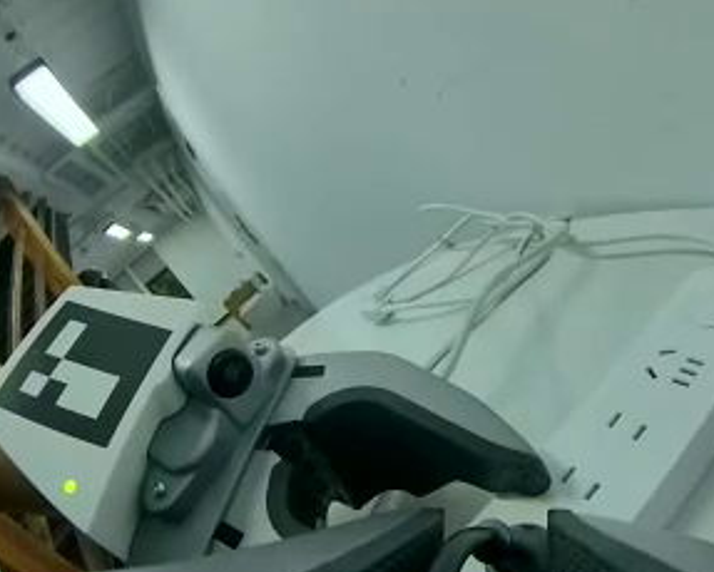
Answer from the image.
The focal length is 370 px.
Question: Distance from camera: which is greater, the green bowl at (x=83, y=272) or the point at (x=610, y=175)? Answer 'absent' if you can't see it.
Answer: absent

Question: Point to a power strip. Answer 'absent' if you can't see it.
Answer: (x=677, y=364)

